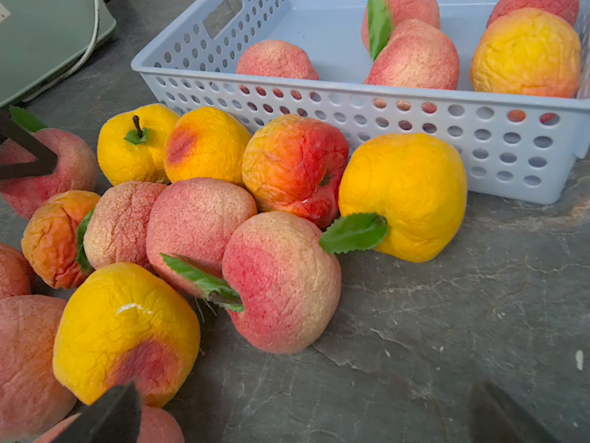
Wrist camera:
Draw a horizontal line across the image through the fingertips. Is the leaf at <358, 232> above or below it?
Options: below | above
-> above
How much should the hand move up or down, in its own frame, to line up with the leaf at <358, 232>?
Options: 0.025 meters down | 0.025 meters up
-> 0.025 meters down
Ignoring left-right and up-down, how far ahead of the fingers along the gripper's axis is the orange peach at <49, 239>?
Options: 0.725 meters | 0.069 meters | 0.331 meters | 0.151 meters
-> 0.151 meters
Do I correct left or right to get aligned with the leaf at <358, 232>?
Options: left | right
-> right
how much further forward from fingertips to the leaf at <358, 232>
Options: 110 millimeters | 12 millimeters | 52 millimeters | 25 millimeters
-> 110 millimeters
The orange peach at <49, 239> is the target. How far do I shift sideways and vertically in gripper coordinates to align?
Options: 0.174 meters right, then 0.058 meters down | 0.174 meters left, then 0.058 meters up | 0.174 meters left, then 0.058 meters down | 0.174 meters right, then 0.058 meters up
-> 0.174 meters left, then 0.058 meters down
